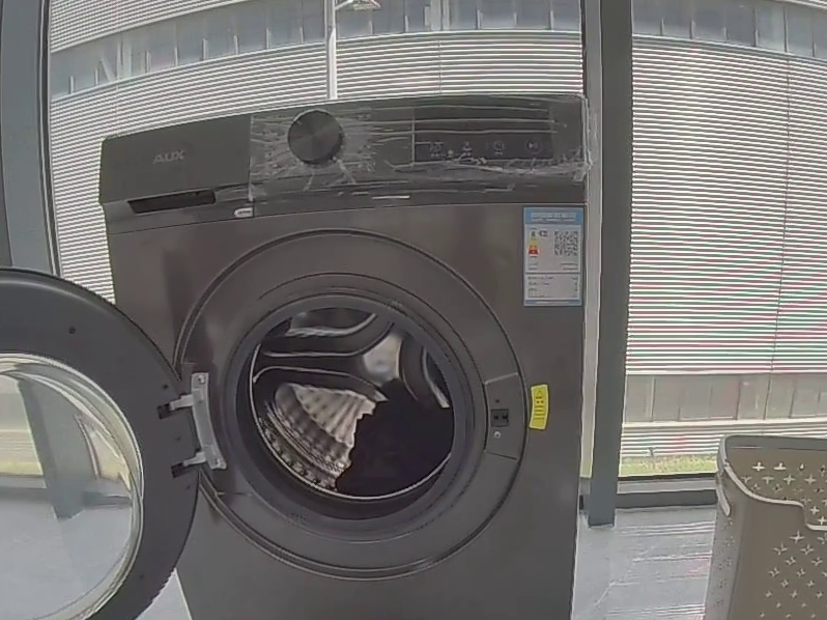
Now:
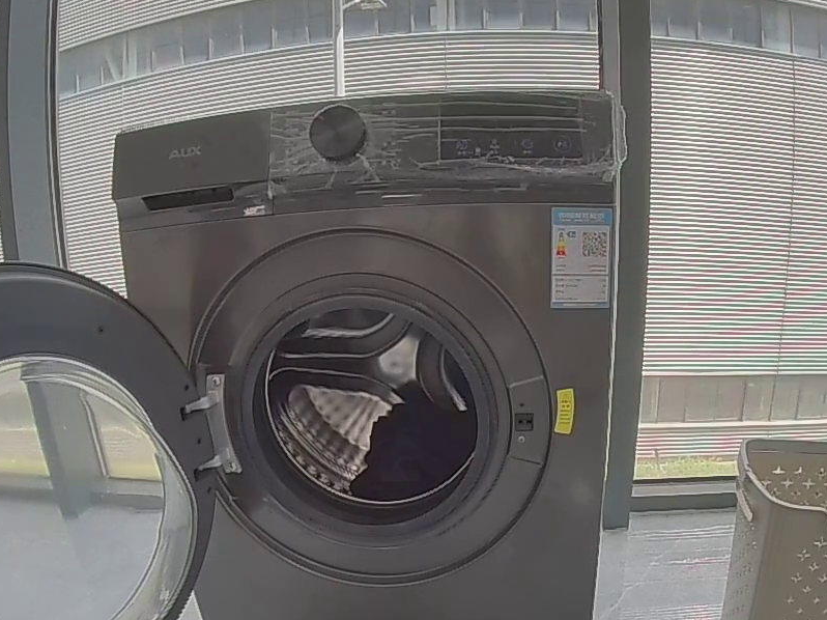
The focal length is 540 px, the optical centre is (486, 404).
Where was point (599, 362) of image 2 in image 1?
[573, 359]
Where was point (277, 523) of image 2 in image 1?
[261, 518]
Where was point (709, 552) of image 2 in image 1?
[693, 548]
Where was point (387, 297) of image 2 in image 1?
[365, 296]
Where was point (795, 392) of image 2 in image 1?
[780, 389]
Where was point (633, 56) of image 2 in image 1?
[615, 57]
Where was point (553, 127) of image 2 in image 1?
[524, 129]
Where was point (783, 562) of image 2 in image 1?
[761, 556]
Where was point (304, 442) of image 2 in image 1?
[290, 439]
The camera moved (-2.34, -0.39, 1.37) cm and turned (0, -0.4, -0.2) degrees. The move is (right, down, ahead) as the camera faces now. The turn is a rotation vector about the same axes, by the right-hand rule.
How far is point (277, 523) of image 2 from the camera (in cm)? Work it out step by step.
In image 1: (261, 518)
Lens distortion: too large to triangulate
Estimated depth ≈ 68.1 cm
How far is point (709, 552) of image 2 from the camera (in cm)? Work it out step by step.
In image 1: (693, 548)
Lens distortion: too large to triangulate
Estimated depth ≈ 113.5 cm
